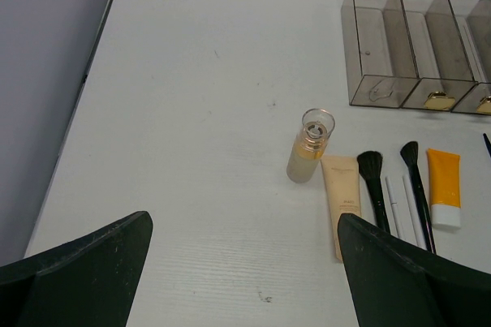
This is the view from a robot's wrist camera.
<question>Would a hand coming straight in from the left edge of the frame pass the orange tube seen at (444, 185)'s horizontal position before reaching the beige tube seen at (342, 201)'s?</question>
<answer>no</answer>
<question>Shifting the beige tube seen at (342, 201) which way, right or left in the camera view, would widen the horizontal gap between it and the orange tube seen at (444, 185)?</question>
<answer>left</answer>
